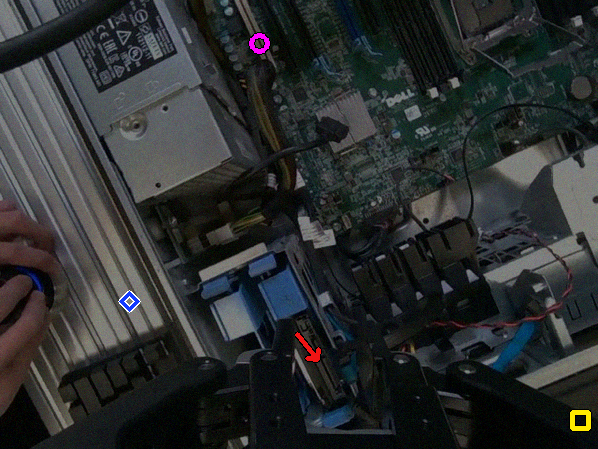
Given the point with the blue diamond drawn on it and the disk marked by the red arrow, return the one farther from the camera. the point with the blue diamond drawn on it
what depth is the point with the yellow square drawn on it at 8.0 centimetres
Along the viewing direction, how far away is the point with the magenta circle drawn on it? 32.8 centimetres
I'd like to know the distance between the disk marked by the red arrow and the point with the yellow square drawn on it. 16.4 centimetres
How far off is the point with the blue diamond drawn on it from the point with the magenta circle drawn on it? 29.1 centimetres
